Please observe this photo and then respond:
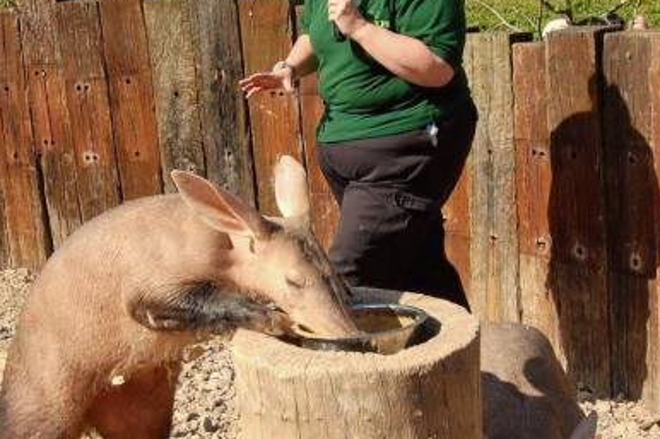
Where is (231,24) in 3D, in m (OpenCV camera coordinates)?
(-0.53, -1.04, 6.81)

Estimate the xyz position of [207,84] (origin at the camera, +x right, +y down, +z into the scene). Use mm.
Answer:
(-673, -742, 6979)

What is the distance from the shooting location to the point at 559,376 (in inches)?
195

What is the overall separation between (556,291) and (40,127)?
11.5 feet

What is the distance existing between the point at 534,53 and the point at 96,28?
2.84m

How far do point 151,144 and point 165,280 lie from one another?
3.20 m

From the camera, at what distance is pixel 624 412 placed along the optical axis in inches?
220

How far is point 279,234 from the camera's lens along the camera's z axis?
13.2 feet

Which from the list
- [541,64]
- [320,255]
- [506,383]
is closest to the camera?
[320,255]

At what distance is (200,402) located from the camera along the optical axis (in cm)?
610

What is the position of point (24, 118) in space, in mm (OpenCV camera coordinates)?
(-1879, -620, 7798)

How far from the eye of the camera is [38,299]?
4.56m

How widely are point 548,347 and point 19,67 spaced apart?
409 centimetres

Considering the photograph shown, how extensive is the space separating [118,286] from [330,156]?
1.21m

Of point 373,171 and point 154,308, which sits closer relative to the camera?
point 154,308

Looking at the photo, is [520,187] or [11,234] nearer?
[520,187]

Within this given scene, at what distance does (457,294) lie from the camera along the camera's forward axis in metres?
5.51

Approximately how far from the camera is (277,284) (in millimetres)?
4002

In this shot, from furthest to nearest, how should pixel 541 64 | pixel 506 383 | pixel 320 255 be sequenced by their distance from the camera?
pixel 541 64
pixel 506 383
pixel 320 255

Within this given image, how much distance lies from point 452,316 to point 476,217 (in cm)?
232

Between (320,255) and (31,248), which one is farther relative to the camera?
(31,248)

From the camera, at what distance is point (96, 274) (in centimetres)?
443

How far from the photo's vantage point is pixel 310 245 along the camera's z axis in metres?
4.01
